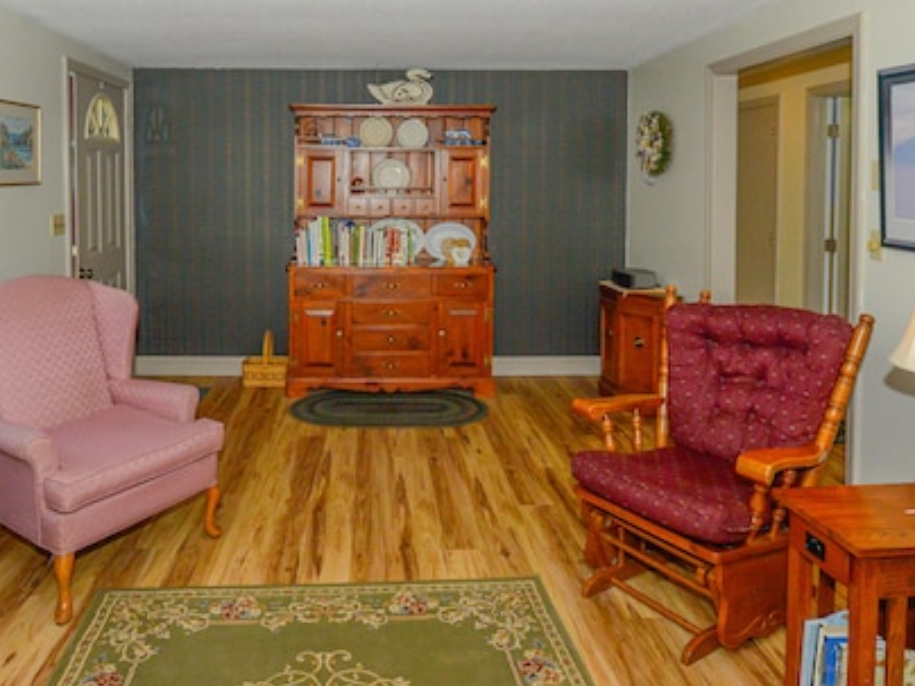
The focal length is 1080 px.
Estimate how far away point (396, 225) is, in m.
7.426
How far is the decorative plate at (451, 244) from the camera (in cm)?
747.1
